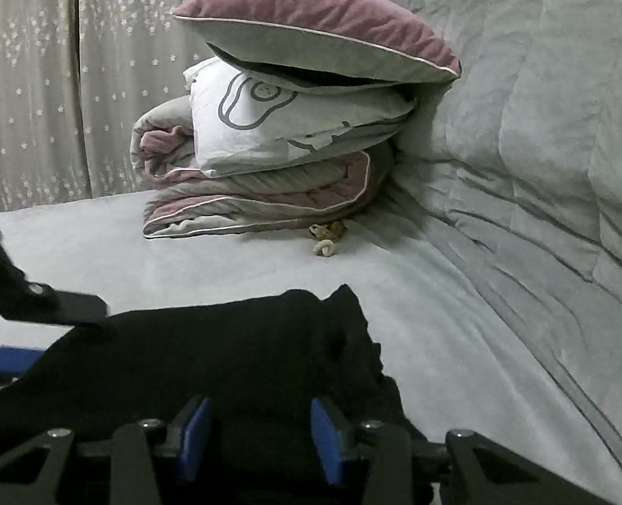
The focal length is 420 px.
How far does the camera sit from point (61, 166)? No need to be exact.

212 centimeters or so.

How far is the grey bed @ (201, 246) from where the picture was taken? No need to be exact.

Approximately 70 centimeters.

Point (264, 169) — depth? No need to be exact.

Close to 68 centimeters.

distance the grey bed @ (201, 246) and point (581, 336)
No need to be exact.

About 59 centimeters, straight-line.

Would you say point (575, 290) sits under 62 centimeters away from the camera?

yes

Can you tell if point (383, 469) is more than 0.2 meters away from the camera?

no

